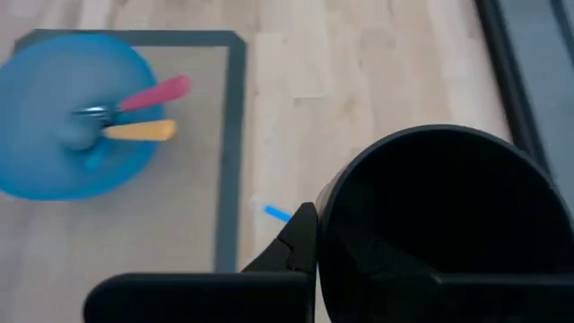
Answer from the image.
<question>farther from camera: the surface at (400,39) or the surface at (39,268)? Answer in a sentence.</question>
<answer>Between the surface at (39,268) and the surface at (400,39), the one that lies farther from the camera is the surface at (400,39).</answer>
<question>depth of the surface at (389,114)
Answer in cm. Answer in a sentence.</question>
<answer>The surface at (389,114) lies at roughly 34.5cm from the camera.</answer>
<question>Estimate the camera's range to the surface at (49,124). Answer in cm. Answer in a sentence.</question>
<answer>From the look of it, the surface at (49,124) is 32.5cm from the camera.</answer>
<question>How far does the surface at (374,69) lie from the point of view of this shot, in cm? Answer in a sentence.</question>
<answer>The range from the camera to the surface at (374,69) is 36.4cm.</answer>
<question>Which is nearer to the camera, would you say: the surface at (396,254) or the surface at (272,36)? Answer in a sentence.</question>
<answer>Comparing how far the surface at (396,254) and the surface at (272,36) are from the camera, the nearer is the surface at (396,254).</answer>
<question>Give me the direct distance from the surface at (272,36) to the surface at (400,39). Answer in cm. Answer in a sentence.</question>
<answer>The segment joining the surface at (272,36) and the surface at (400,39) has a length of 16.8cm.</answer>
